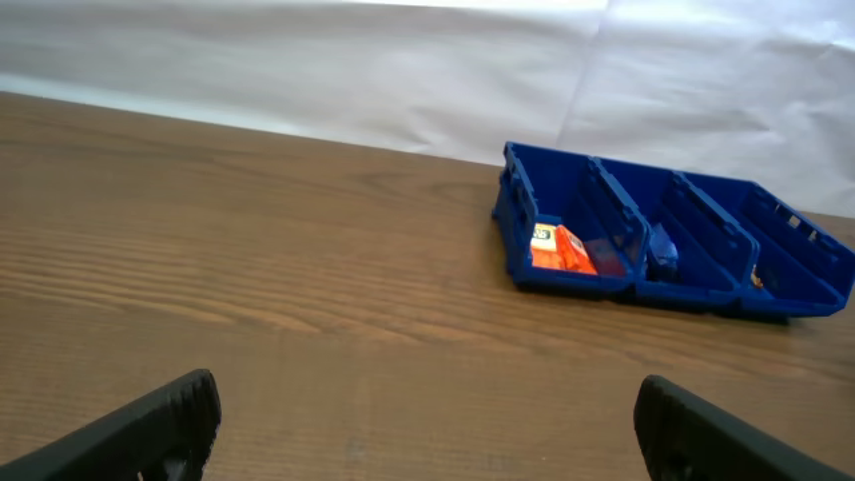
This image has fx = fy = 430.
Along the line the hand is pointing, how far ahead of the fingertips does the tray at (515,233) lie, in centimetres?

29.4 cm

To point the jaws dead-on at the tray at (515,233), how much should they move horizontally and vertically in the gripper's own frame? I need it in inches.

Right 2.7 in, down 3.8 in

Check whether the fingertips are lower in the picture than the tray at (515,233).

Yes

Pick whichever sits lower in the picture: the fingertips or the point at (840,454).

The point at (840,454)

